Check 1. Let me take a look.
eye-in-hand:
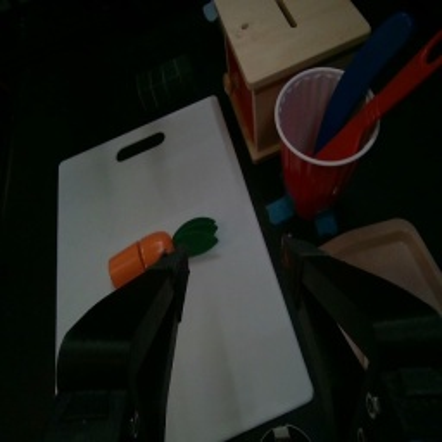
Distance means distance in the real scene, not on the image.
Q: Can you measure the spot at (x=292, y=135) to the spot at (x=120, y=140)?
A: Best guess: 28 cm.
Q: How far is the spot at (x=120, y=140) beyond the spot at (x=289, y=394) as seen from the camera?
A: It's 18 cm deeper.
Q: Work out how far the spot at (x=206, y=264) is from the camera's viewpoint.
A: Maybe 33 cm.
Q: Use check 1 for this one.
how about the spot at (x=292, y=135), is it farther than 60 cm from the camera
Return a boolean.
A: False
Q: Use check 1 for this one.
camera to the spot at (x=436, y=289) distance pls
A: About 28 cm from the camera.
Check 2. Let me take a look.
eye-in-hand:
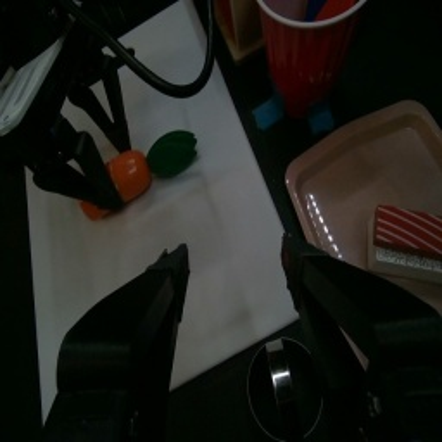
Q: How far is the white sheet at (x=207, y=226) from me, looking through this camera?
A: Maybe 28 cm.
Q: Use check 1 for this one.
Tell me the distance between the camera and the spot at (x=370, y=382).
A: Around 7 cm.
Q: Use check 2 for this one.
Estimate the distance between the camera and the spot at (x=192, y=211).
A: I'd estimate 29 cm.
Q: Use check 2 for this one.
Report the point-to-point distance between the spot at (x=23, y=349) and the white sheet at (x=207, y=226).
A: Approximately 22 cm.
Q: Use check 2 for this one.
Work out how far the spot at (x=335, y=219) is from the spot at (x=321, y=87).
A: That's roughly 9 cm.
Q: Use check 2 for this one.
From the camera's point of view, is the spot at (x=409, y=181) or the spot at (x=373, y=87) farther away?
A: The spot at (x=373, y=87) is deeper.
